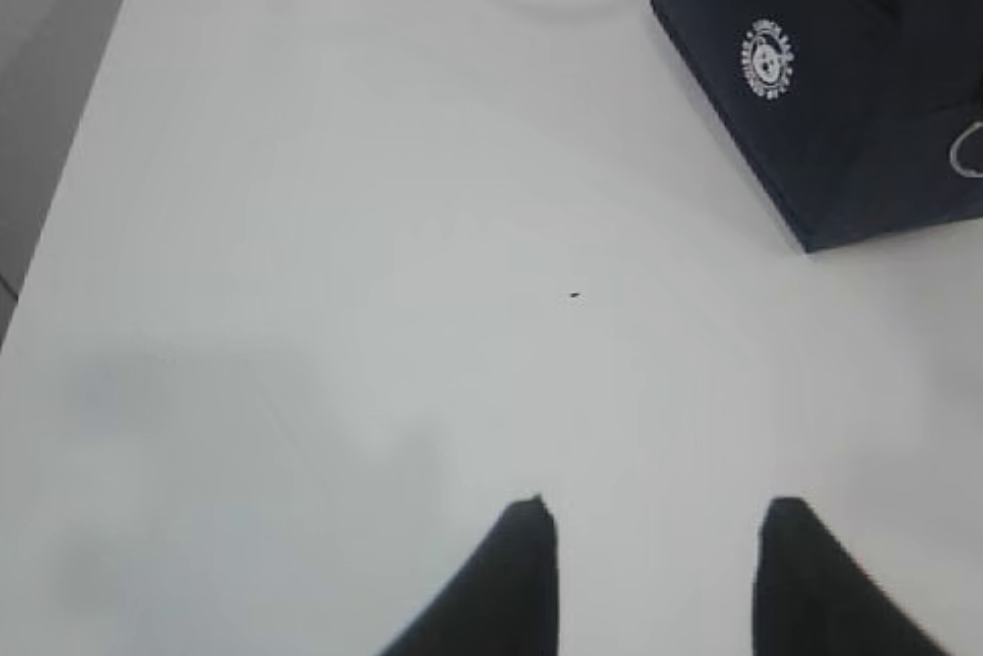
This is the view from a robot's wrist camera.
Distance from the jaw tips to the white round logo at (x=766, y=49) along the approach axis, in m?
0.363 m forward.
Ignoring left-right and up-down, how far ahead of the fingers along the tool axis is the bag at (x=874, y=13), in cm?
29.4 cm in the pointing direction.
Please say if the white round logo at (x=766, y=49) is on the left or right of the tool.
Right.
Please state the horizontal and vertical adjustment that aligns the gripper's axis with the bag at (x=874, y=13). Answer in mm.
It's 85 mm right and 43 mm up.
